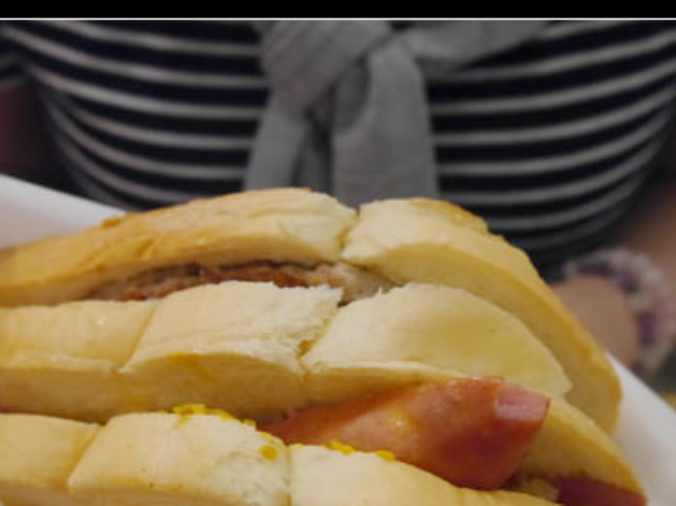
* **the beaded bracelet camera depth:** 39.1 cm
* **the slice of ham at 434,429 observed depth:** 24.5 cm
